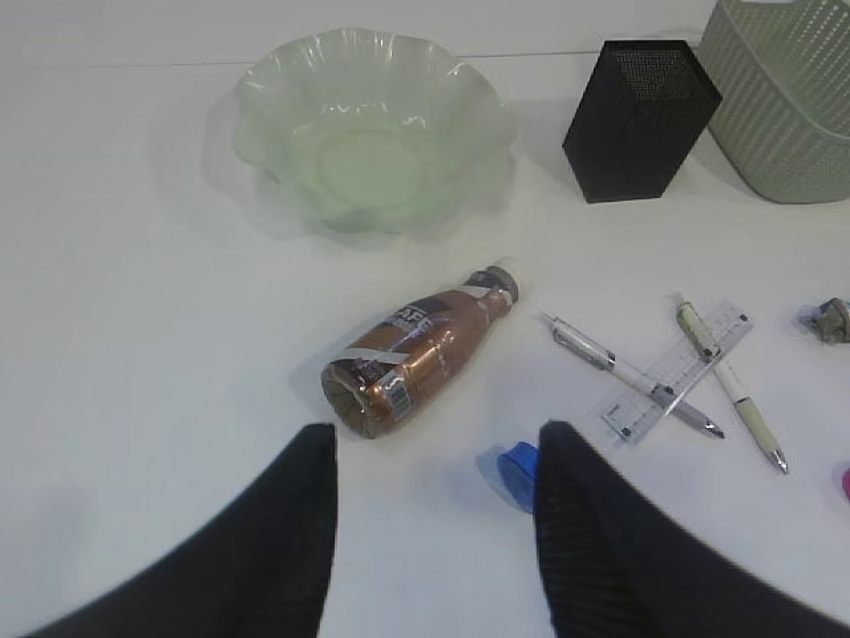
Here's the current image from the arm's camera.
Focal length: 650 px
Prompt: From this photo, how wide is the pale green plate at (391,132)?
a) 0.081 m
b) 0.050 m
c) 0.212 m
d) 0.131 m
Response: c

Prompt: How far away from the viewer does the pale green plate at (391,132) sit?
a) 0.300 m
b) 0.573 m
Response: b

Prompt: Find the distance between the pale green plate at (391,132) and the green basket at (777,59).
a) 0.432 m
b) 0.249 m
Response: a

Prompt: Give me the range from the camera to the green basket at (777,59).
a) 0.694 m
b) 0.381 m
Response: a

